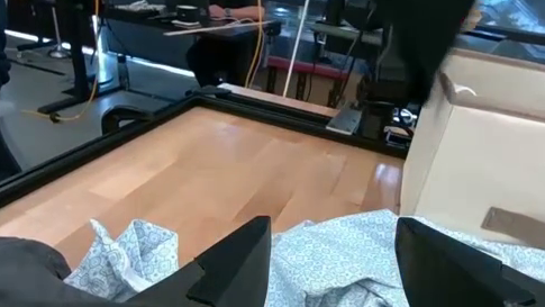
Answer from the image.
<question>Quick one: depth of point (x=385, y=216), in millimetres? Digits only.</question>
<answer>368</answer>
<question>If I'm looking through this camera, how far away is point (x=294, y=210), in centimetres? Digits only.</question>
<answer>48.9</answer>
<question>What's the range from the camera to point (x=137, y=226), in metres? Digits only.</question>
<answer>0.251</answer>
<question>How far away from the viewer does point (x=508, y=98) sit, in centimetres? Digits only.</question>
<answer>54.4</answer>
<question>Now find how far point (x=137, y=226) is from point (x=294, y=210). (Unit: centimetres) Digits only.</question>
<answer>26.9</answer>
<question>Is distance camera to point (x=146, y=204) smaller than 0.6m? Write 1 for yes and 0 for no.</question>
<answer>1</answer>
